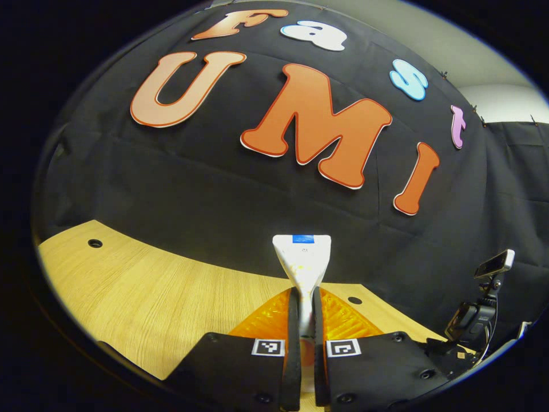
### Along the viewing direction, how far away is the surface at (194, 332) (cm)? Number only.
24.1

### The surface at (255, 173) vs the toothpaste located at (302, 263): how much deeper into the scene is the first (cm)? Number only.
34.9

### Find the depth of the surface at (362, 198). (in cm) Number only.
52.1

